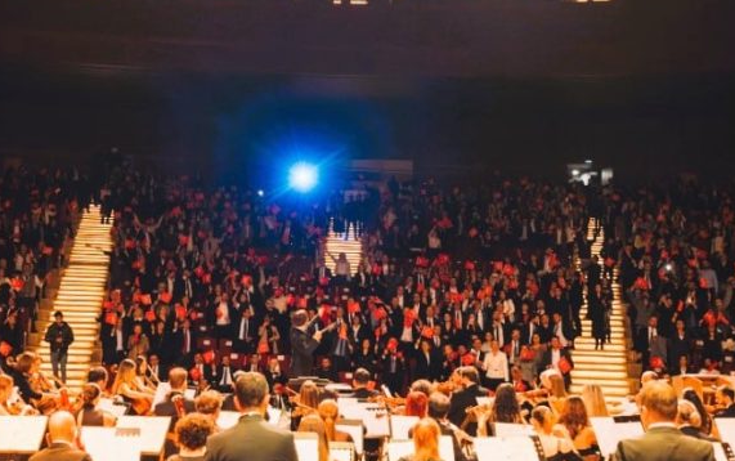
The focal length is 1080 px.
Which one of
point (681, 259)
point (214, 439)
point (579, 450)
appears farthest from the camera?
point (681, 259)

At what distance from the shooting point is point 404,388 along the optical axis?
48.9 ft

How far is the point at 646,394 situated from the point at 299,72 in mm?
15811

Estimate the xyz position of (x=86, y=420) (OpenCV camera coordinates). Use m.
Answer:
(-2.19, 1.48, 8.28)

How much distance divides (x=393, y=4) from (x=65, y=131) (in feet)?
27.6

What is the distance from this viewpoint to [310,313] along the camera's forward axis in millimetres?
15746

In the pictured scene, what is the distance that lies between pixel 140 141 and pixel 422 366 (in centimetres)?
1125

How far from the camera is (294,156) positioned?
77.6 feet

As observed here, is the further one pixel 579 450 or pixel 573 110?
pixel 573 110

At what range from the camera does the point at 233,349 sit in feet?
51.3

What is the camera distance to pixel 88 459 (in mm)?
6079

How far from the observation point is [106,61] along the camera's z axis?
63.7ft

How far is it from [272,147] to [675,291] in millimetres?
10416

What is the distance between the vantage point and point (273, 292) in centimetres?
1667

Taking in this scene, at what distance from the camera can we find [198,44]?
19476 mm

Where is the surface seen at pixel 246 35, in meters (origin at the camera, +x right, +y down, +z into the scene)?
(-2.18, -3.48, 19.61)

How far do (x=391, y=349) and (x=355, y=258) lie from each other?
4886 mm

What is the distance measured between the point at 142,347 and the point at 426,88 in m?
8.16

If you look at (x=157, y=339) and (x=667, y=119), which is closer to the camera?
(x=157, y=339)

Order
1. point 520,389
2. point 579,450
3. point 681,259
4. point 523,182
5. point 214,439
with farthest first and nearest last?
point 523,182 → point 681,259 → point 520,389 → point 579,450 → point 214,439

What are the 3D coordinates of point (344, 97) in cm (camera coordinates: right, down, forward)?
(-48, -267, 2200)

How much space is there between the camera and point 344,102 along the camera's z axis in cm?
2275

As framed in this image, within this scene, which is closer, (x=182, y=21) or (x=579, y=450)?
(x=579, y=450)
